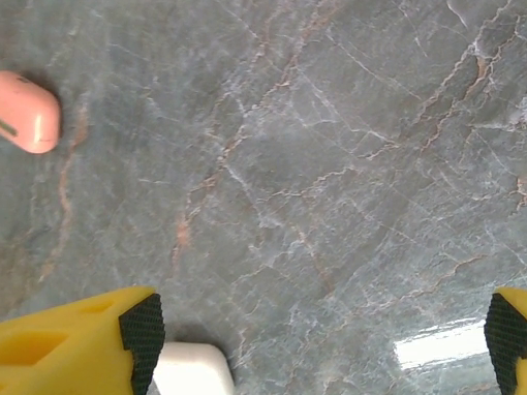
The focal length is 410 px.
The smooth rounded coral-pink case at pixel (23, 111) on the left side of the tool?
=> Yes
After going 20 in forward, am I still short of the smooth rounded coral-pink case at pixel (23, 111)?
=> No
